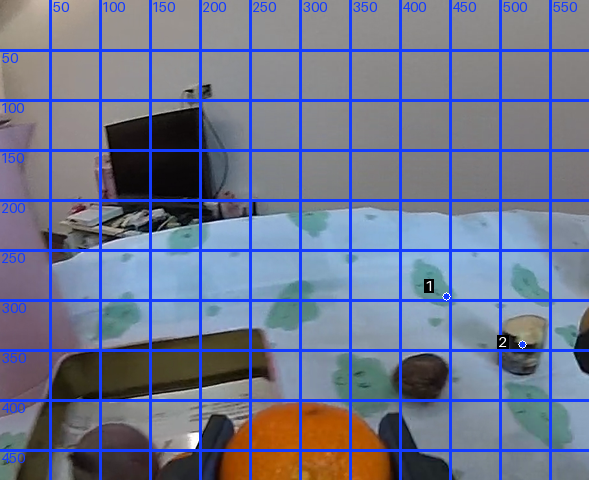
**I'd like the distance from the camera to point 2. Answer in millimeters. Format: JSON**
{"result_mm": 250}

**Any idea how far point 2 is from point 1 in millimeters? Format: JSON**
{"result_mm": 132}

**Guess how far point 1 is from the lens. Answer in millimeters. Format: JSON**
{"result_mm": 380}

